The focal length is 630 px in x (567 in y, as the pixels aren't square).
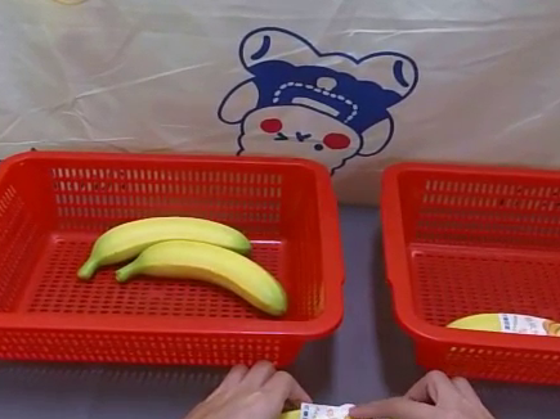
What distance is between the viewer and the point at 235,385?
471 millimetres

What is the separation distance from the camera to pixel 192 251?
64.4 centimetres

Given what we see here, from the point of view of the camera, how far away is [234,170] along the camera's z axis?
2.279 ft

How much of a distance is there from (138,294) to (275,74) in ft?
0.946

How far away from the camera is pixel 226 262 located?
62.8 centimetres

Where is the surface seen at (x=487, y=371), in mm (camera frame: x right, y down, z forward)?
(176, 154, 534)

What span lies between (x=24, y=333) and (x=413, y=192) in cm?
40.1

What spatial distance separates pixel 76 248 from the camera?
0.696 meters

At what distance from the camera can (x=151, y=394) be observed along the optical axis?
0.546 m

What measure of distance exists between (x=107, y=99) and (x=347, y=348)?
0.395 metres

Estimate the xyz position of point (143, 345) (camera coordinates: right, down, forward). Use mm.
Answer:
(-107, 119, 486)

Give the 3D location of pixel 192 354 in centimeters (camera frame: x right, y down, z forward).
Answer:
(-6.9, 12.8, 49.0)

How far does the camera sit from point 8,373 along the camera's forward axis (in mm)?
556

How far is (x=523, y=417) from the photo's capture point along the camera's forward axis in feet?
1.728

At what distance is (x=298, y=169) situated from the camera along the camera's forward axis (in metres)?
0.679
